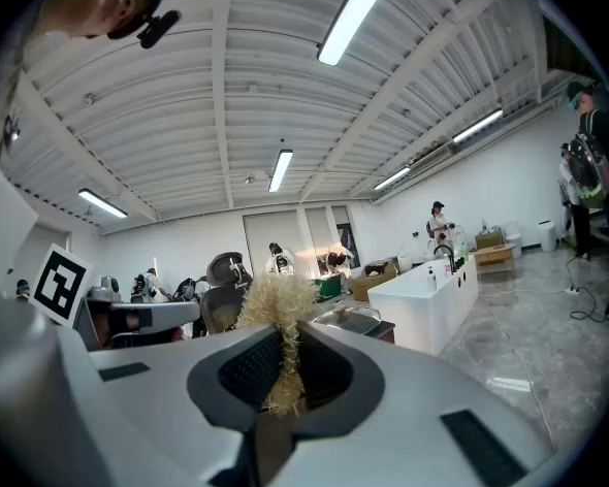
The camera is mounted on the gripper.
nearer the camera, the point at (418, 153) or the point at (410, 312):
the point at (410, 312)
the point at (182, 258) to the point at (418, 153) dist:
6.22 m
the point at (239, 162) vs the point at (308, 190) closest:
the point at (239, 162)
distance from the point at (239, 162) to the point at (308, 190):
1.86 m
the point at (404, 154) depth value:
2.96 m
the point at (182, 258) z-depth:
3.01 m
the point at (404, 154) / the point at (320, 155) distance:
1.99 m
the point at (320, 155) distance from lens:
2.77 m
